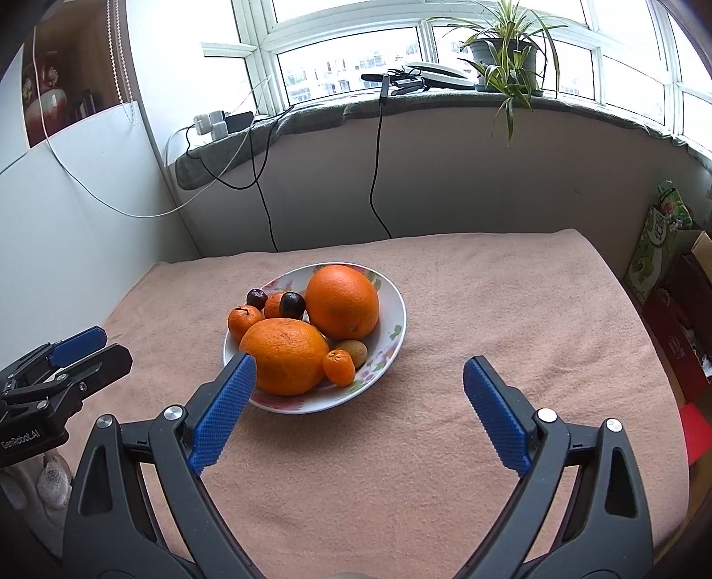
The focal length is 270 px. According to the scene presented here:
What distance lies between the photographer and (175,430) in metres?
0.06

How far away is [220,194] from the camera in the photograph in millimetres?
525

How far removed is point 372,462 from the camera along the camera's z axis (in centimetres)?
16.5

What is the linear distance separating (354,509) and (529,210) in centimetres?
55.0

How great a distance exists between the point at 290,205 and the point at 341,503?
1.622 feet

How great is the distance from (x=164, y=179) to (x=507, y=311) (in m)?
0.74

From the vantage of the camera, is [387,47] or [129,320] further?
[387,47]

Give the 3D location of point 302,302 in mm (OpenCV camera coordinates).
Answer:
(-50, 19, 244)

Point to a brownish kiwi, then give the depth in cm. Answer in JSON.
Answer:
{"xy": [352, 350], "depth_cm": 21.4}

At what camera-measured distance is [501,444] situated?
0.07 m

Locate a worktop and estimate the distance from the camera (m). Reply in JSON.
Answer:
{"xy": [512, 312], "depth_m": 0.245}

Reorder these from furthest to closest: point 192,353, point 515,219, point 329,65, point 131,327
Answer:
1. point 329,65
2. point 515,219
3. point 131,327
4. point 192,353

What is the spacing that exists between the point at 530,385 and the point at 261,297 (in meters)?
0.27

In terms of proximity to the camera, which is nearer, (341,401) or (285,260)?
(341,401)

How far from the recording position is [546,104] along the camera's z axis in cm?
31.4

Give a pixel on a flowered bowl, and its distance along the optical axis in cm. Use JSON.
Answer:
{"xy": [391, 331], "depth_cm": 23.0}

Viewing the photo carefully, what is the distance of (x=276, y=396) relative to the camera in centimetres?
20.2

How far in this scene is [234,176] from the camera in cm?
49.3

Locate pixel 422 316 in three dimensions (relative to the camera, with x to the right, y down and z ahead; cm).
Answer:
(6.5, 3.5, 26.7)

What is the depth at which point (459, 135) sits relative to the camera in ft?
1.29
